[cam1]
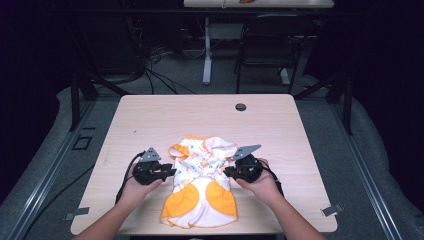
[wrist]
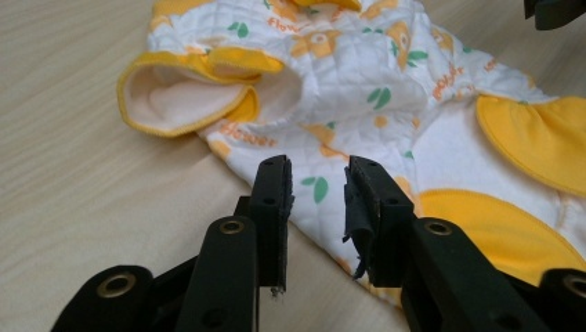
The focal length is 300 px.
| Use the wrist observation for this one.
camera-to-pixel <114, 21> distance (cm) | 20 |
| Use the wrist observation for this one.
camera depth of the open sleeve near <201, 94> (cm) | 16 |
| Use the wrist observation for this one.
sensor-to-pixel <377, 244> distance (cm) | 8 |
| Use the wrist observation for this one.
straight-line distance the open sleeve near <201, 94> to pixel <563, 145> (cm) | 21 |
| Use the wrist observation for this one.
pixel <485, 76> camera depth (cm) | 20 |
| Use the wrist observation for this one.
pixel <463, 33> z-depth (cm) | 24 |
